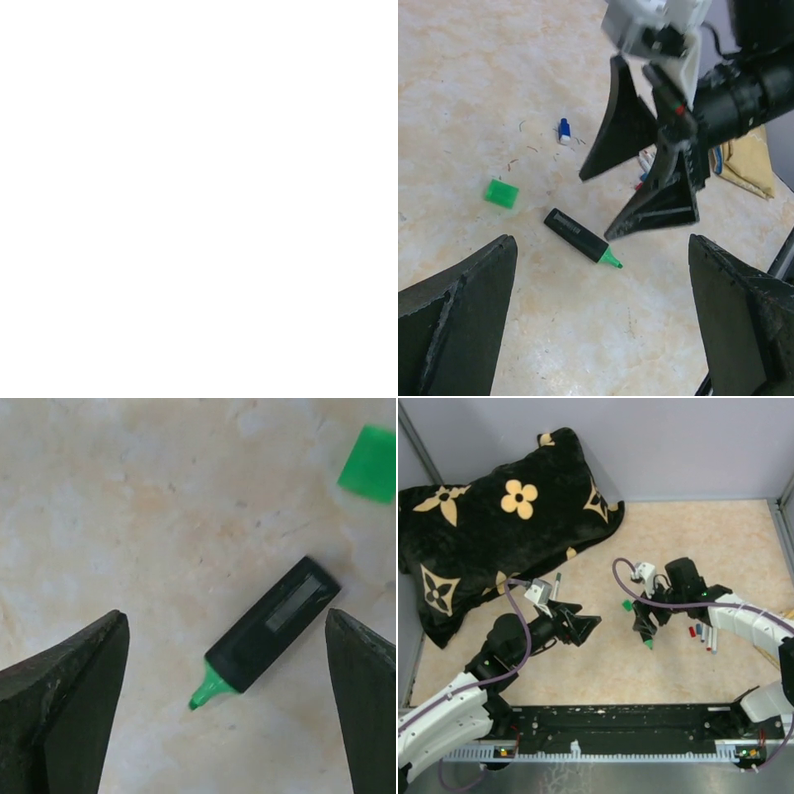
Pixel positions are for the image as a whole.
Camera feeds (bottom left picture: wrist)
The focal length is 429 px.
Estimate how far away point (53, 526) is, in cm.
24.4
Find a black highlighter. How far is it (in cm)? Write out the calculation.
Position in the image: (272, 635)
Edge pixels: (189, 708), (326, 571)
Size in pixels = sqrt((326 - 189)**2 + (708 - 571)**2) = 194 px
Actual size ~ 9.9 cm
Distance = focal length * actual size / size in pixels = 429 * 9.9 / 194 = 21.9 cm
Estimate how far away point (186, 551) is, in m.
0.229
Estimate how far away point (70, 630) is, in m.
0.244
